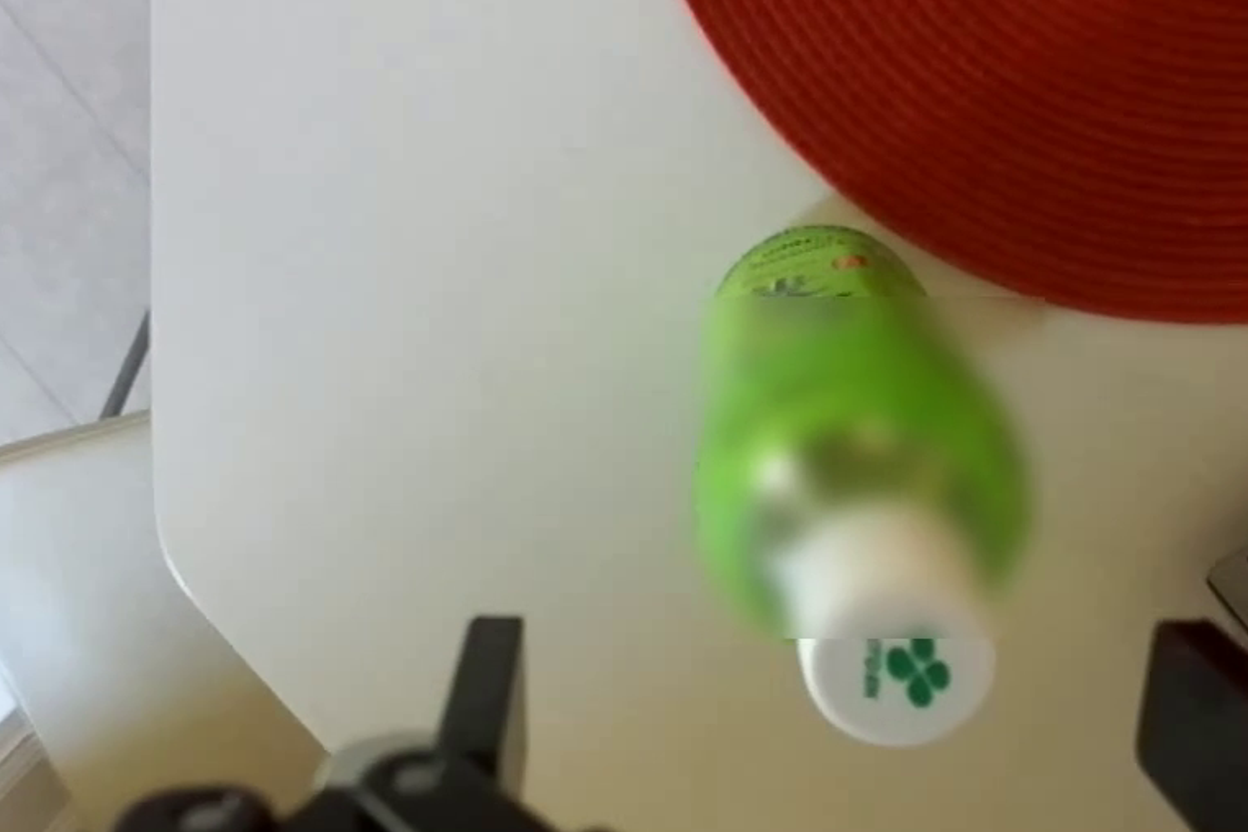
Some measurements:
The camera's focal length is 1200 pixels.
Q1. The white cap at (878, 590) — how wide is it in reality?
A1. I'd estimate 2.7 centimeters.

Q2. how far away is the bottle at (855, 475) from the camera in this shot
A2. It's 19.3 centimeters away.

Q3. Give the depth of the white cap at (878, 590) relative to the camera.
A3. Estimated at 17.7 centimeters.

